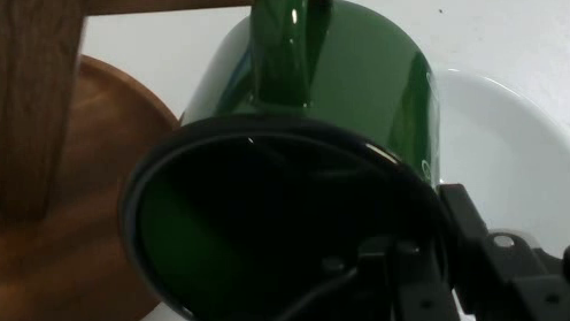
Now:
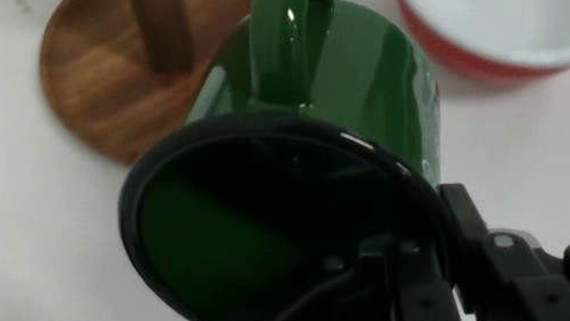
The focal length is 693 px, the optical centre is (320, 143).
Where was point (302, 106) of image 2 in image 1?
moved
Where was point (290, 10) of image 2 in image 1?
moved
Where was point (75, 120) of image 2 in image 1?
out of view
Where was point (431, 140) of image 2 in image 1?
moved
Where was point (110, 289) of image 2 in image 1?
out of view
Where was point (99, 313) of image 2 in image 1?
out of view
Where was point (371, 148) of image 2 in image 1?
moved
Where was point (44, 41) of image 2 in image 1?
out of view
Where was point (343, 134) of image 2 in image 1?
moved
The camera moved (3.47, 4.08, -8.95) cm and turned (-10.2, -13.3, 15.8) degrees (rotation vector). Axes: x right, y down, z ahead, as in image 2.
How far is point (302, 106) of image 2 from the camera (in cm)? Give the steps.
In image 1: it moved, so can't triangulate
Depth ≈ 15.8 cm
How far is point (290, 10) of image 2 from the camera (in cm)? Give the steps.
In image 1: it moved, so can't triangulate
Depth ≈ 15.4 cm
